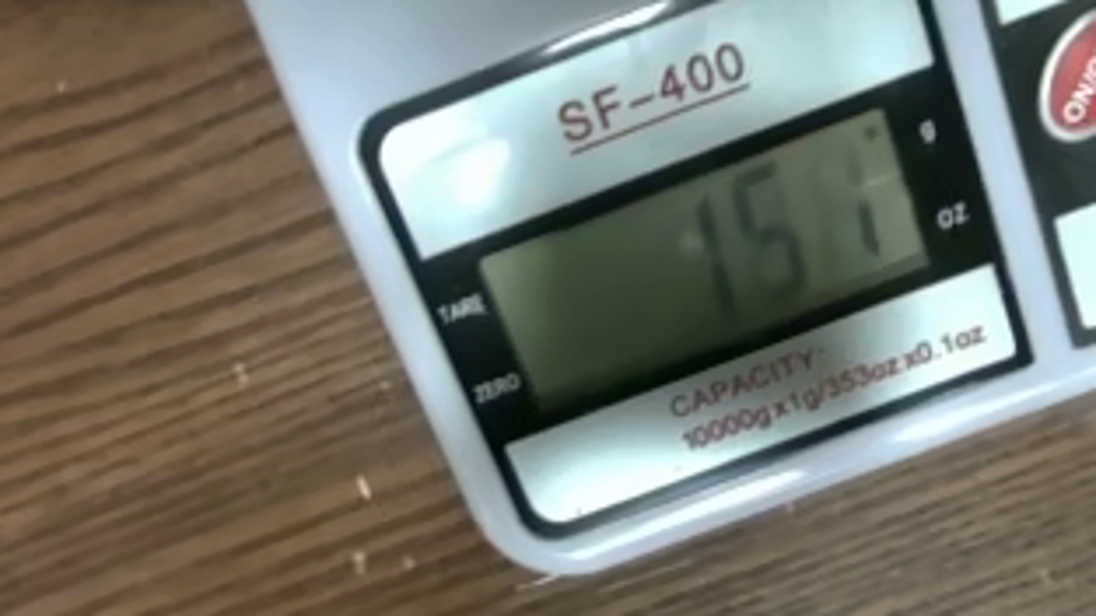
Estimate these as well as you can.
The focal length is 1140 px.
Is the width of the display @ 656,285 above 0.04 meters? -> No
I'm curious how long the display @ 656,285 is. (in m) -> 0.051 meters
